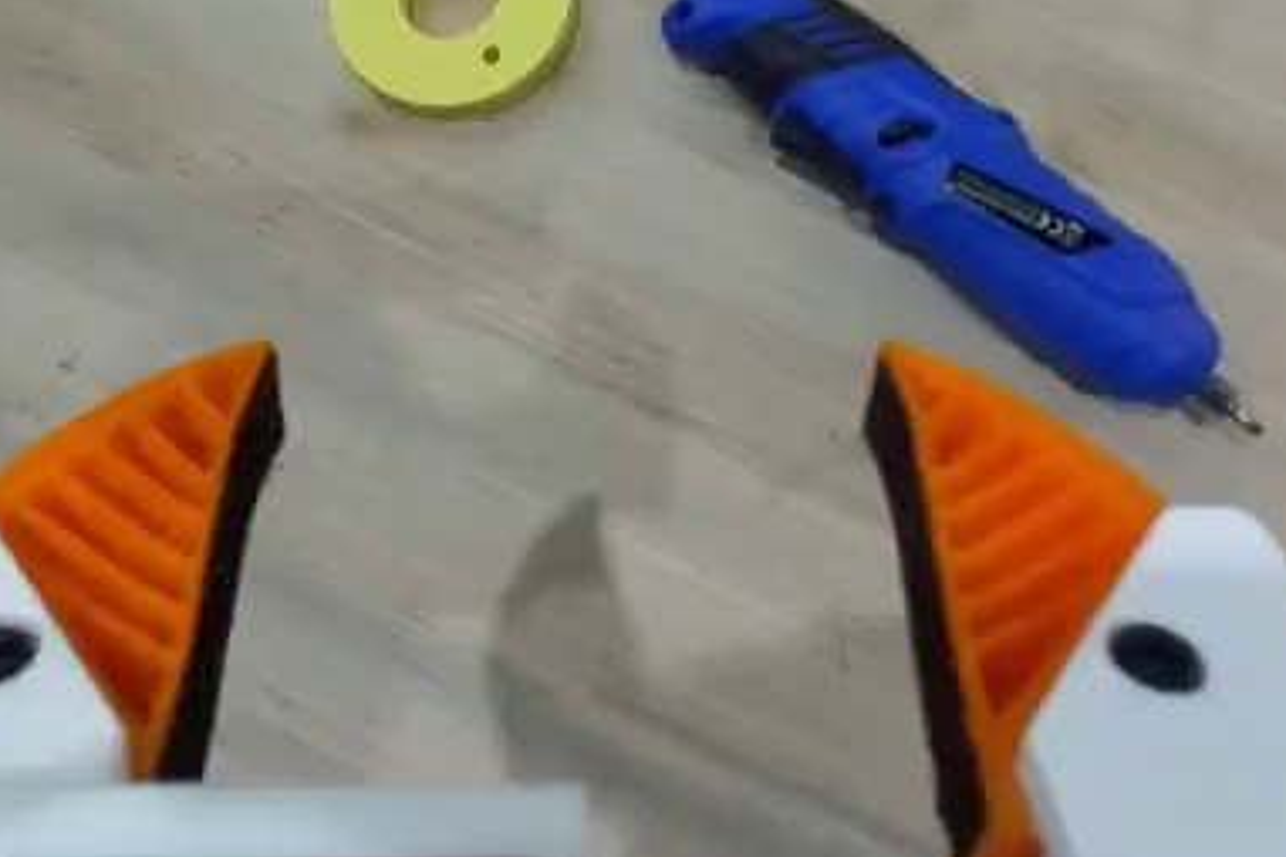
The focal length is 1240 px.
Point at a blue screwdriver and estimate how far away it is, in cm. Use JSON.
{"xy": [882, 129], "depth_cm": 39.0}
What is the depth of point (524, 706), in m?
0.399
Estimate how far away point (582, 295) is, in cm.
42.7
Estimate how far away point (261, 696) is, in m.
0.409
